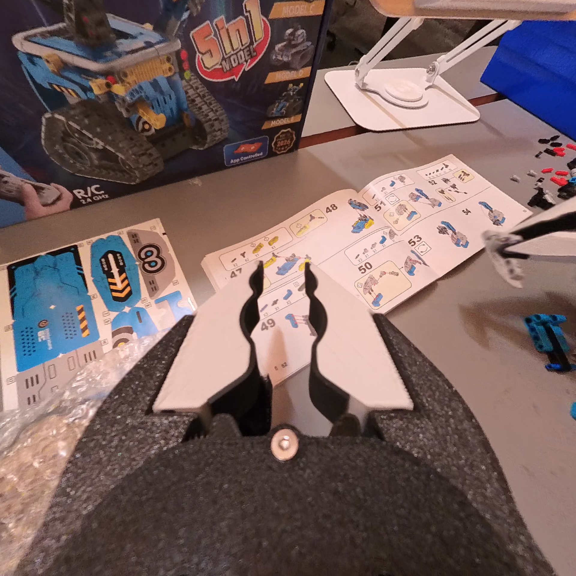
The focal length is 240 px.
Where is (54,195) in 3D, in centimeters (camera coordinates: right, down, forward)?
(-20.4, -8.1, 21.1)

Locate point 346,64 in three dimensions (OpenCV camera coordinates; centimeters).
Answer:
(44.5, -170.3, 184.3)

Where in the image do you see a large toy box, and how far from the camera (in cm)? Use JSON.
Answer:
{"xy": [140, 93], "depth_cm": 17.8}

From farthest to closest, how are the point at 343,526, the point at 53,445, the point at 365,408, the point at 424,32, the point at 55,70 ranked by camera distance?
the point at 424,32 → the point at 55,70 → the point at 53,445 → the point at 365,408 → the point at 343,526

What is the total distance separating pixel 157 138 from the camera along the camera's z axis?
0.212 metres

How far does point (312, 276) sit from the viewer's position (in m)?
0.124

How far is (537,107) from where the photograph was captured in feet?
1.328

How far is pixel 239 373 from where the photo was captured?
0.233 ft

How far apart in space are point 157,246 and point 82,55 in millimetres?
128

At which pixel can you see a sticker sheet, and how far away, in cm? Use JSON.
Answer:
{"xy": [77, 296], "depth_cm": 19.3}

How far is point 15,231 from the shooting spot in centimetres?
21.4

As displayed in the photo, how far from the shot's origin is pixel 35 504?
4.05 inches

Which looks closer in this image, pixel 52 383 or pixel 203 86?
pixel 52 383

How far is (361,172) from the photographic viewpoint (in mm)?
301

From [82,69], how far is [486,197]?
0.404 meters

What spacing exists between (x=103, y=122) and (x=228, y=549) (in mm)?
256

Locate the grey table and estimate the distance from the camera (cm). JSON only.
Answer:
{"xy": [467, 389], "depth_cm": 19.1}

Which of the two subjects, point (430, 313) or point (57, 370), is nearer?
point (57, 370)

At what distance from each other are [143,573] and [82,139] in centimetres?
25.6

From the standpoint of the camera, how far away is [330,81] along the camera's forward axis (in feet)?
1.282
